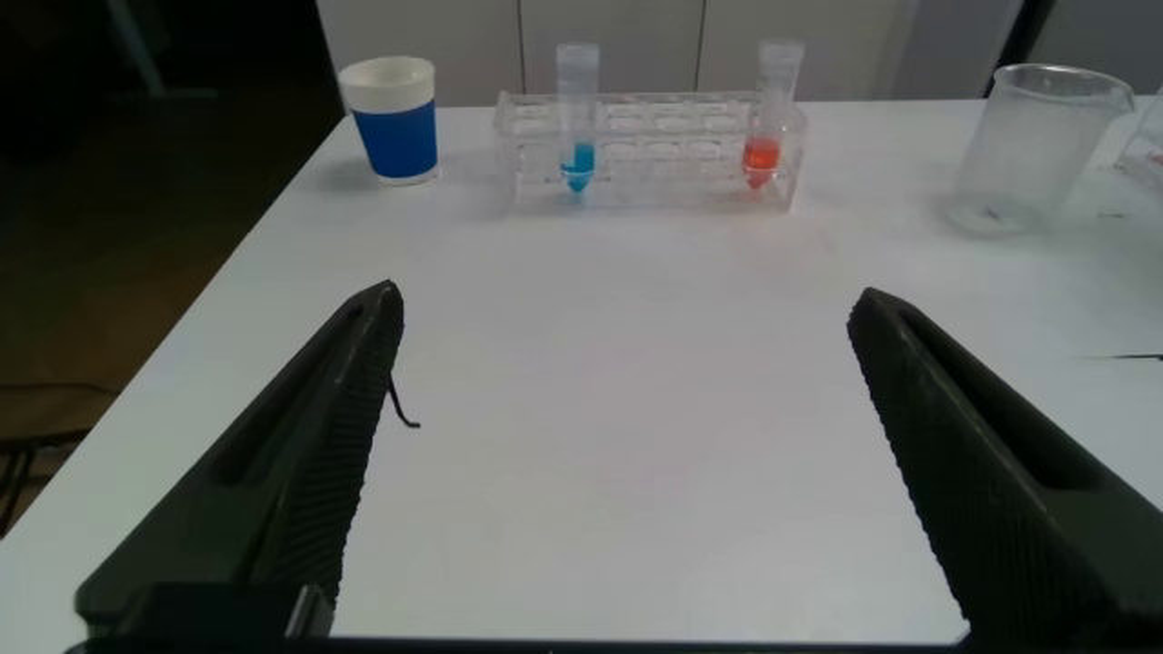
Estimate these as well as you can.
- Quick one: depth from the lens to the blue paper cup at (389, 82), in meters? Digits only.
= 0.51
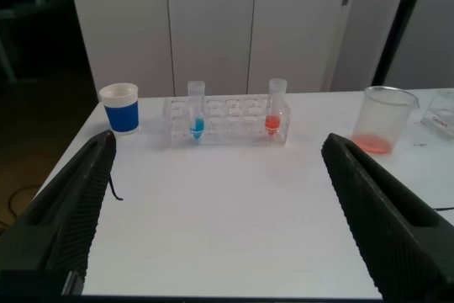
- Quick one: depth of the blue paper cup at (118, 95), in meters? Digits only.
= 0.58
